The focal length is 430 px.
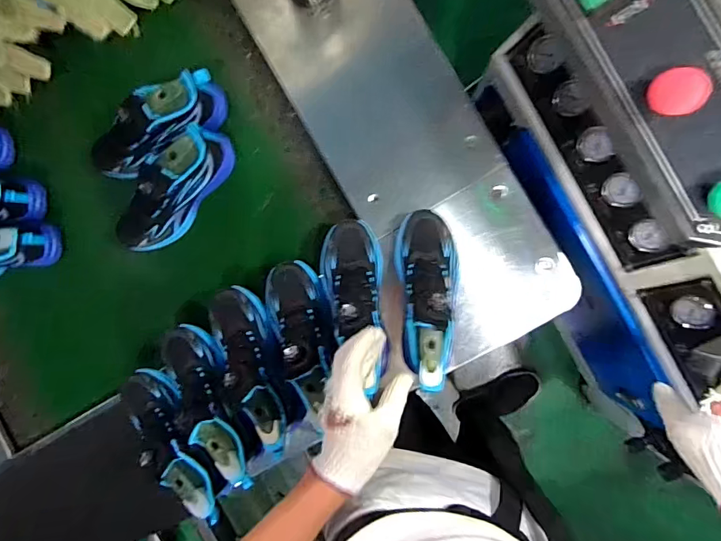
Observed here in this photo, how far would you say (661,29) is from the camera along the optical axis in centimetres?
41.9

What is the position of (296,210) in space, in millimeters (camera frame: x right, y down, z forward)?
(-110, -102, 734)

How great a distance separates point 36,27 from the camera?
2.066 ft

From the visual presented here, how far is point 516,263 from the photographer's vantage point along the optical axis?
27.47 inches

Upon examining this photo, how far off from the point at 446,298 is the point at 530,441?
0.951m

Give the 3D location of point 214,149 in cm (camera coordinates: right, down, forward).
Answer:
(-23.5, -19.4, 68.2)

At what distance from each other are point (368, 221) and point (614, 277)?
42.8cm

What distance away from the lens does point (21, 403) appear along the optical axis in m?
0.798

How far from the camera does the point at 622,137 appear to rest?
0.464 meters

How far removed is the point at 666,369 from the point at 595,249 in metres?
0.224

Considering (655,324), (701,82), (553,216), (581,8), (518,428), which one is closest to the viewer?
(701,82)

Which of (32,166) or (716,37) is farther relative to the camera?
(32,166)

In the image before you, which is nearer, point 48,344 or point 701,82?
point 701,82

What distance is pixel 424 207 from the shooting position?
0.704 m

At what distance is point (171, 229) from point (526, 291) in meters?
0.594

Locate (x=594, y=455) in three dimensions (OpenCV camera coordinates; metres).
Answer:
(0.692, 0.550, 1.337)

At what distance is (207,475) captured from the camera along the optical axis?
63.4cm

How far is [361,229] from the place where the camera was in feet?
2.172

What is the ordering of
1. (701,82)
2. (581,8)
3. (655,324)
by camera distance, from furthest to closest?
(655,324), (581,8), (701,82)

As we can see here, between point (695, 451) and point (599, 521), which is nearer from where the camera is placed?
point (695, 451)

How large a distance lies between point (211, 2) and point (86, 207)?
43.4cm

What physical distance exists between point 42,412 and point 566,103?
1074 mm

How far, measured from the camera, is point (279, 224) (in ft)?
2.434
